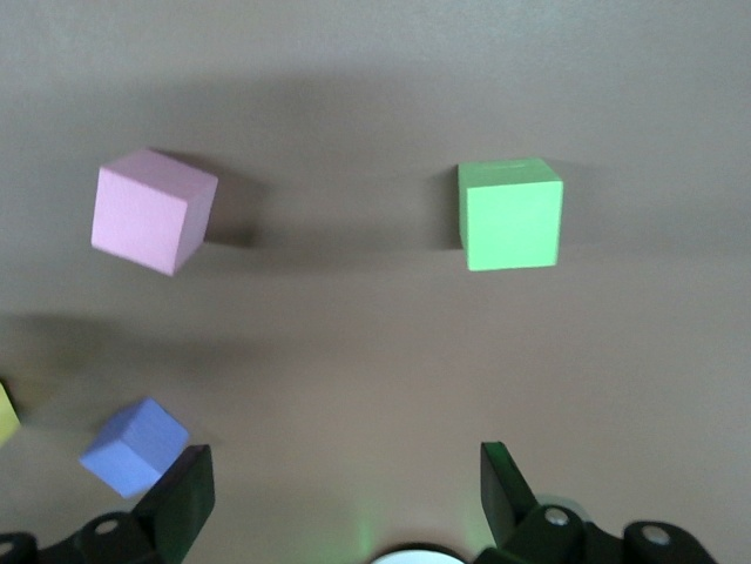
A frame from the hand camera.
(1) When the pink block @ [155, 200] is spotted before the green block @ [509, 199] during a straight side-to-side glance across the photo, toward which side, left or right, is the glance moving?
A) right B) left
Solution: A
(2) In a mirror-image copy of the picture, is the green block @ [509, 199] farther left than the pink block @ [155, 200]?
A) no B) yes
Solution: B
